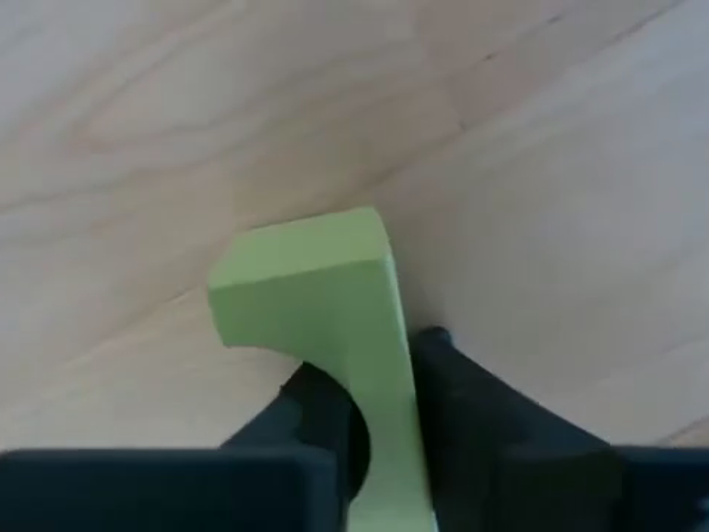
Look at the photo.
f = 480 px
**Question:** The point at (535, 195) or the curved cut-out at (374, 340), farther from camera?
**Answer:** The point at (535, 195) lies farther out.

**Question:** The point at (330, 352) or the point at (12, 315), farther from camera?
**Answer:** The point at (12, 315) lies farther out.

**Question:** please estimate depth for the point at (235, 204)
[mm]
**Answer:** 92 mm from the camera.

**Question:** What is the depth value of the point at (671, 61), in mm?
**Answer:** Around 88 mm.

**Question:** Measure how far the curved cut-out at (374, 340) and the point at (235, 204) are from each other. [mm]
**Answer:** That's roughly 39 mm.

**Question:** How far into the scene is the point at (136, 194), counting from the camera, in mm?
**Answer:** The point at (136, 194) sits about 90 mm away.

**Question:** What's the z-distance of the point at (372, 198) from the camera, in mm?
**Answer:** 93 mm.

